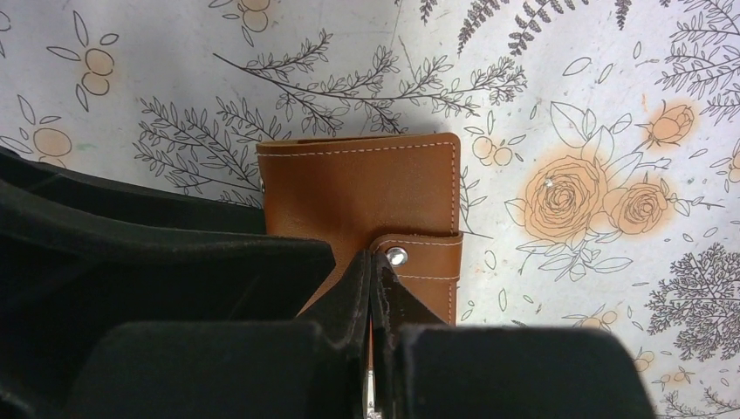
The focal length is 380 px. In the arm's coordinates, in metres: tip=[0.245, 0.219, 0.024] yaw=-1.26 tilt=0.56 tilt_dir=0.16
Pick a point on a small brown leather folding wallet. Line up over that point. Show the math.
Small brown leather folding wallet: pixel (360, 192)
Going straight down, the gripper lands at: (367, 239)
Gap right in the image ≈ -0.003 m
Gap up in the image ≈ 0.027 m
Image right, in the arm's axes = (cos(yaw), sin(yaw)) = (cos(-1.26), sin(-1.26)) = (0.306, -0.952)
Image up, in the arm's axes = (-sin(yaw), cos(yaw)) = (0.952, 0.306)
Move = gap right × image right + gap up × image up = -0.003 × (0.306, -0.952) + 0.027 × (0.952, 0.306) = (0.025, 0.011) m
New position = tip + move = (0.245, 0.219) + (0.025, 0.011) = (0.270, 0.230) m
Distance to move = √(0.025² + 0.011²) = 0.027 m
Lined up before the move (within 0.02 m)? 0.027 ≥ 0.02, so no
